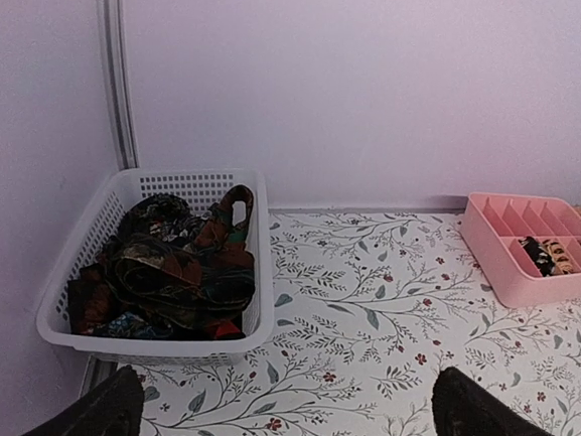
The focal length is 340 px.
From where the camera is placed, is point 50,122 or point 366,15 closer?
point 50,122

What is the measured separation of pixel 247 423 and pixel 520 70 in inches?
29.57

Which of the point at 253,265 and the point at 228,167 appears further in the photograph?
the point at 228,167

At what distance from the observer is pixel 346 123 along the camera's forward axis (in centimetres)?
58.4

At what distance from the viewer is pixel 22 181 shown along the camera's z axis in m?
0.284

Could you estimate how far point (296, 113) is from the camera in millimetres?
565

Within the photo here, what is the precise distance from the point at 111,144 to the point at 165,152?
10.0cm

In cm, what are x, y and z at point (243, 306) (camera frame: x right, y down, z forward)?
(-5.5, 10.4, 39.0)

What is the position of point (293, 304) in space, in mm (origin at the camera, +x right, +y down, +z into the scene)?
(4, 122, 475)

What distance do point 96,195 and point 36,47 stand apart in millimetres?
253

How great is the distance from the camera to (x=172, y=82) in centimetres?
50.8

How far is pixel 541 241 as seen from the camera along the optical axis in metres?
0.531

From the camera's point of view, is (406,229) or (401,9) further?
(406,229)

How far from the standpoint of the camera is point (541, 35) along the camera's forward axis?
48.9cm

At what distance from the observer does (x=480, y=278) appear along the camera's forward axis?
0.532 meters

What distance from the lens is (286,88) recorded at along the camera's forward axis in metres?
0.536

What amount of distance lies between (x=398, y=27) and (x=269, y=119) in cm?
26.9
